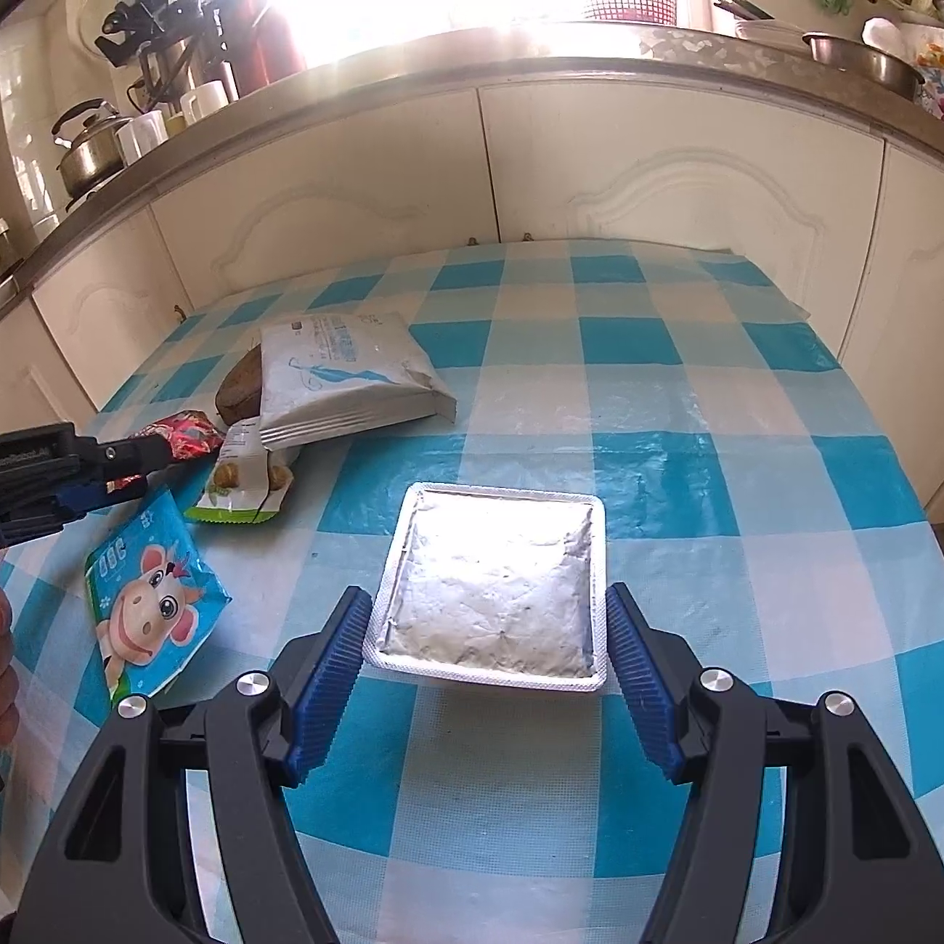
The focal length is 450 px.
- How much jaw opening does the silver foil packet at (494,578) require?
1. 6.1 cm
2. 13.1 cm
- 1
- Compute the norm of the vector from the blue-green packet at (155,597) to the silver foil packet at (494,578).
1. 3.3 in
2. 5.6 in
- 2
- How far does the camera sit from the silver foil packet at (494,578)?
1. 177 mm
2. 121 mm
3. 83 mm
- 2
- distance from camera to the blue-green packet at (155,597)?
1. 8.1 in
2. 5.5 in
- 2
